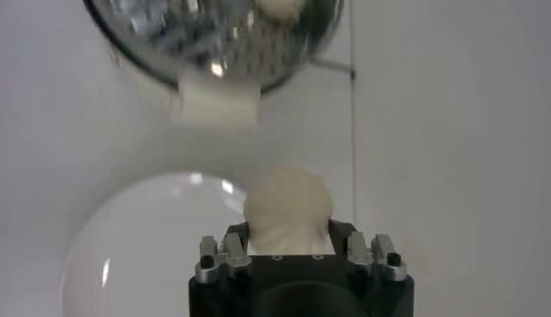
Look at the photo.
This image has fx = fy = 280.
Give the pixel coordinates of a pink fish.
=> No pink fish visible
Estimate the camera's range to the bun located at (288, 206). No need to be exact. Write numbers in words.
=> Twenty-three centimetres
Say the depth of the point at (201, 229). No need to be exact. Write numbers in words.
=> Forty-six centimetres
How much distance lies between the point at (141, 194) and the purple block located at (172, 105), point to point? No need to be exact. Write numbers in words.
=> Purple block not found
